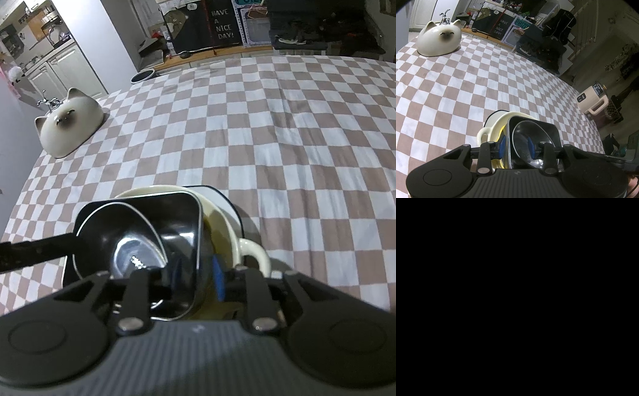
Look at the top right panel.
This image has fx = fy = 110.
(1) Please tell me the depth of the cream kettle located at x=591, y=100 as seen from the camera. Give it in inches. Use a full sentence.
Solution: The cream kettle located at x=591, y=100 is at a depth of 24.2 in.
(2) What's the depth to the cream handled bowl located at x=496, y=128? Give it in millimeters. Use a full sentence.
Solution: Along the camera's viewing axis, the cream handled bowl located at x=496, y=128 is 214 mm out.
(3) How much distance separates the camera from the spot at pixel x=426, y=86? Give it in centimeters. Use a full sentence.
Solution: The spot at pixel x=426, y=86 sits 22.6 cm from the camera.
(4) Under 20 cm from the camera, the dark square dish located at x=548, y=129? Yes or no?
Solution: no
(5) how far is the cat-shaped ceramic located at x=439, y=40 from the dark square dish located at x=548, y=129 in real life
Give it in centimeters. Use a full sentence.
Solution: The distance of the dark square dish located at x=548, y=129 from the cat-shaped ceramic located at x=439, y=40 is about 41.6 cm.
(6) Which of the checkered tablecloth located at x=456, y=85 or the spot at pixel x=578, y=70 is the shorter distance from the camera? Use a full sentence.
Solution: Between the checkered tablecloth located at x=456, y=85 and the spot at pixel x=578, y=70, the one closer to the camera is the checkered tablecloth located at x=456, y=85.
